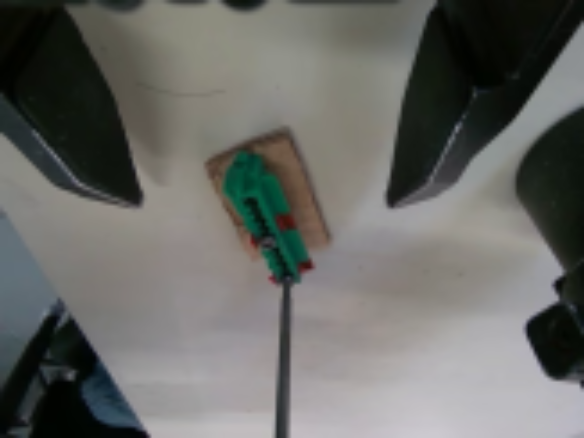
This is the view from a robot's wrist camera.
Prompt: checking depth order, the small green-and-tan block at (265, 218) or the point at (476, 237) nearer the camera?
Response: The small green-and-tan block at (265, 218)

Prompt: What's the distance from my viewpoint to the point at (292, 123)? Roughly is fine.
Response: ~0.09 metres

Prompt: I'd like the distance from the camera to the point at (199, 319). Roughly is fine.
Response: ~0.17 metres

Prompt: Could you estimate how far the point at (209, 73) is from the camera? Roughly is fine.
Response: ~0.09 metres

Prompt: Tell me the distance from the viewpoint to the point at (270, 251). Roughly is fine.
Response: ~0.11 metres

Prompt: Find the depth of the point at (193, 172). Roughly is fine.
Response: ~0.11 metres

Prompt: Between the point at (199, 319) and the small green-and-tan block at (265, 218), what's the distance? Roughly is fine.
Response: ~0.09 metres

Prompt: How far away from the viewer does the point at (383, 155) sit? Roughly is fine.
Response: ~0.10 metres

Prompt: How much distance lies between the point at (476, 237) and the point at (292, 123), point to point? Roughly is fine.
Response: ~0.08 metres

